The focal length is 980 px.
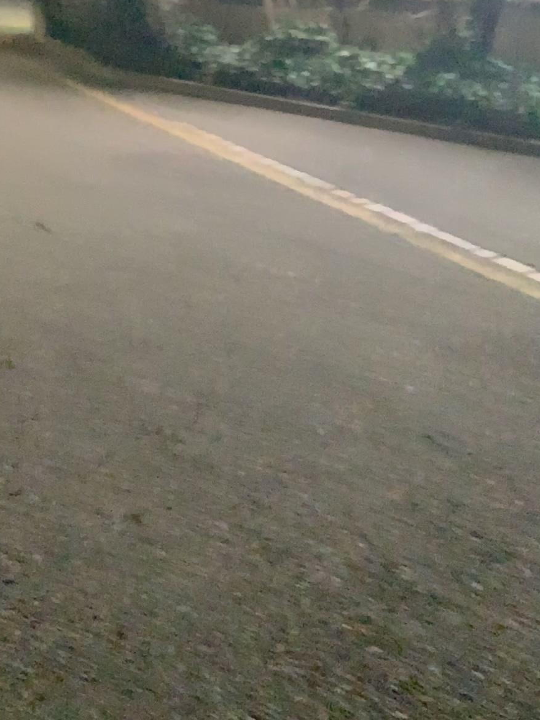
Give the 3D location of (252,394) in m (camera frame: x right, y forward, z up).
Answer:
(-0.06, 3.33, -0.12)

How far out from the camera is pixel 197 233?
4894mm

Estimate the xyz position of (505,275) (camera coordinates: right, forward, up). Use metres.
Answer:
(1.11, 4.59, 0.40)

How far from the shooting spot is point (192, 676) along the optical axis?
82.4 inches

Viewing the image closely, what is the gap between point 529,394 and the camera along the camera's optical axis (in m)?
3.44

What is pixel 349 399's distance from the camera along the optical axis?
3331 mm

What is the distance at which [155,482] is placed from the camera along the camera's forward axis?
9.18ft

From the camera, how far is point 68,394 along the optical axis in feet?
10.8

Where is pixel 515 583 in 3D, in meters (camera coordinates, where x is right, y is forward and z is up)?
(0.60, 2.43, -0.54)

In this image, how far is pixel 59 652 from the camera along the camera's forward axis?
2.15 meters

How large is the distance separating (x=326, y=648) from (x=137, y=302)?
7.08 feet

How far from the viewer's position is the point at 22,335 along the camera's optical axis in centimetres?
371

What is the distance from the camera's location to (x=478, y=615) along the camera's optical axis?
2315 mm

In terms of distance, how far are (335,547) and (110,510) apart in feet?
2.01
